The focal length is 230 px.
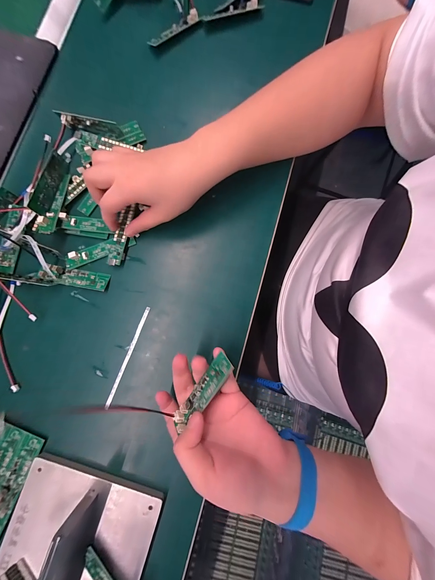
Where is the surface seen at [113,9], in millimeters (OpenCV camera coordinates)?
(-143, -386, 310)

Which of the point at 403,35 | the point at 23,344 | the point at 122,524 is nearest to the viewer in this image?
the point at 403,35

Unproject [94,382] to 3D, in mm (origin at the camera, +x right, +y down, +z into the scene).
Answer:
(-136, 103, 250)

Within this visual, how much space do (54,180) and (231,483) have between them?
357mm

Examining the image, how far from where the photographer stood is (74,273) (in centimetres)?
26.5

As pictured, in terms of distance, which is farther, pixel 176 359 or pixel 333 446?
pixel 333 446

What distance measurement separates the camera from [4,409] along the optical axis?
9.60 inches

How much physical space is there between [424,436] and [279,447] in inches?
4.05

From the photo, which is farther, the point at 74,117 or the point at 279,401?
the point at 279,401

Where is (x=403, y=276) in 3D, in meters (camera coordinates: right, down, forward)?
(0.150, -0.011, 0.182)

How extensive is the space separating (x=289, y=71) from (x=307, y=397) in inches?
17.95

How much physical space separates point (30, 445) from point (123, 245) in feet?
0.770

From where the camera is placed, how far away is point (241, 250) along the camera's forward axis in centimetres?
28.0

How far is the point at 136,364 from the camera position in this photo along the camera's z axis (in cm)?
25.4

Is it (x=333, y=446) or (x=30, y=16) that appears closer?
(x=333, y=446)

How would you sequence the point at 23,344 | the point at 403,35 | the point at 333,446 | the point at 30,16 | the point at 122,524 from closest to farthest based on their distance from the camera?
the point at 403,35 → the point at 122,524 → the point at 23,344 → the point at 333,446 → the point at 30,16

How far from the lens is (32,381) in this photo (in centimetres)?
25.2

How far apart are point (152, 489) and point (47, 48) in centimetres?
56.5

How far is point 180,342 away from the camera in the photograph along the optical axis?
0.256 meters

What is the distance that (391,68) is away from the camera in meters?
0.197

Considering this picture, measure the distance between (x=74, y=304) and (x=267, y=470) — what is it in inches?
10.15

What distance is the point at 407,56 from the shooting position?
0.612 feet

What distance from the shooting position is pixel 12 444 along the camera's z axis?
0.238 metres
